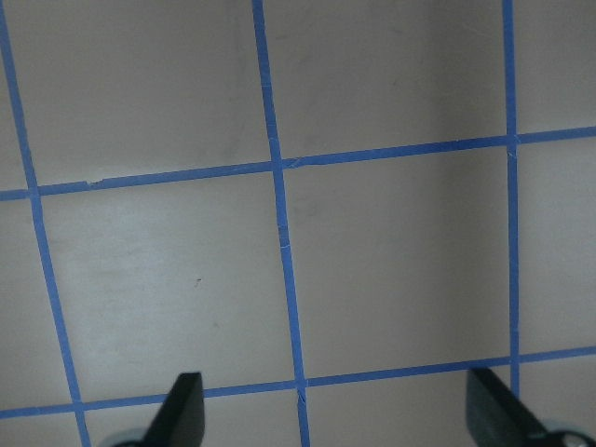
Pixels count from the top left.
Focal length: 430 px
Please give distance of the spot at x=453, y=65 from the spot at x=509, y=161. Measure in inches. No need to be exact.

4 inches.

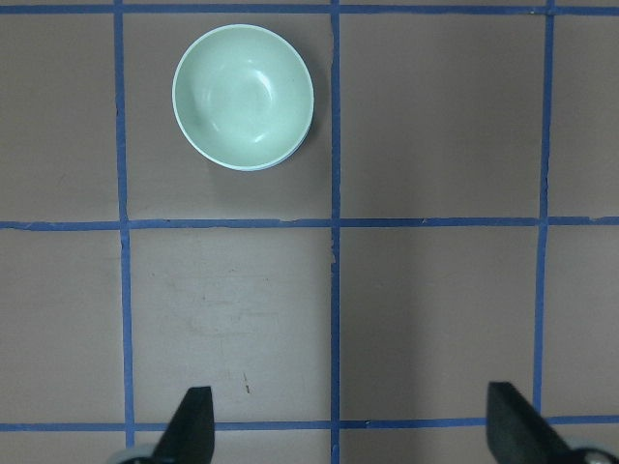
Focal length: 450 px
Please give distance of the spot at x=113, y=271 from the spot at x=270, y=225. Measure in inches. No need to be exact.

7 inches.

